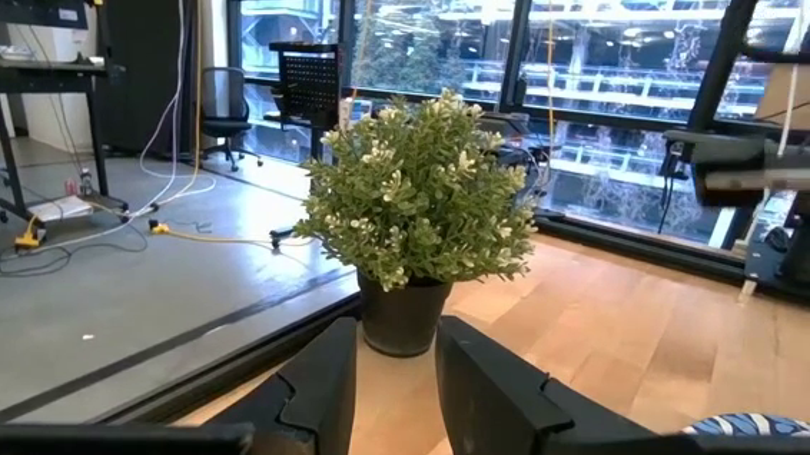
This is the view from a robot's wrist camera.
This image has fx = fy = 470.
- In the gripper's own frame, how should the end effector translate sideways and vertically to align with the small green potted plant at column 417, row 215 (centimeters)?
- You'd move 3.1 centimetres to the right and 2.7 centimetres down.
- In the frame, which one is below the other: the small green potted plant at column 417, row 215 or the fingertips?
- In the frame, the fingertips are below the small green potted plant at column 417, row 215.
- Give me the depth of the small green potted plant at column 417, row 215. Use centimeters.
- Roughly 32.2 centimetres from the viewpoint.
